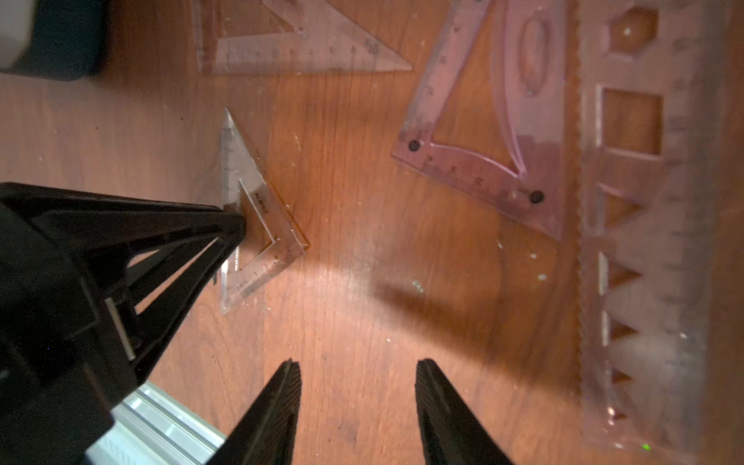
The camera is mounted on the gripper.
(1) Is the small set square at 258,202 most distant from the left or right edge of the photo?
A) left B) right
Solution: B
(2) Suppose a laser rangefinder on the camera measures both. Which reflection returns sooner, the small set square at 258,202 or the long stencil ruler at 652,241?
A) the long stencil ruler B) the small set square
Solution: A
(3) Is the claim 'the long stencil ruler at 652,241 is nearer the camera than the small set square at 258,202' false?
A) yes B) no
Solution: B
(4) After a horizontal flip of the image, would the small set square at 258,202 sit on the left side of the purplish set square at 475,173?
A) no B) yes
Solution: A
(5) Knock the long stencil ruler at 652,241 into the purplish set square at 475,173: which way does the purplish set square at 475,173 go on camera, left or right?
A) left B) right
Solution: A
